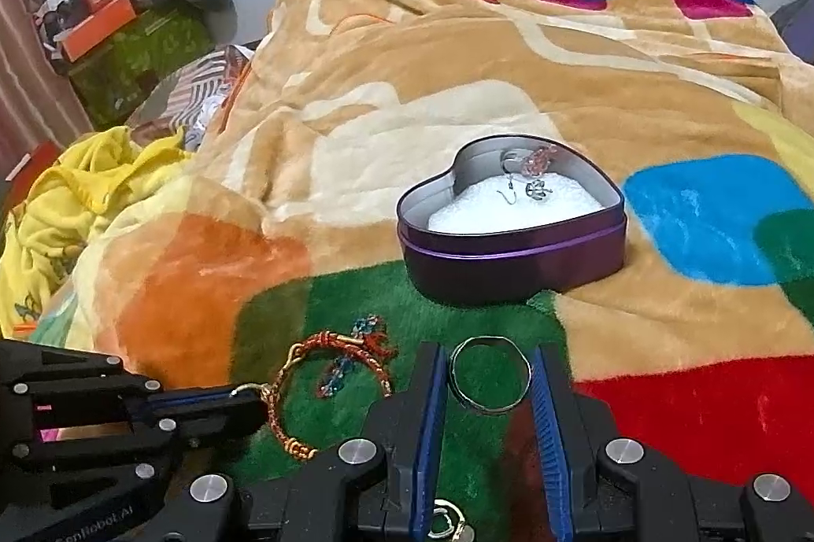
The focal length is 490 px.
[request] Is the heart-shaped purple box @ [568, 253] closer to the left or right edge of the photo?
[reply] right
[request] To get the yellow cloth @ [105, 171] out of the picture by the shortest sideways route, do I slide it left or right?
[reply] left
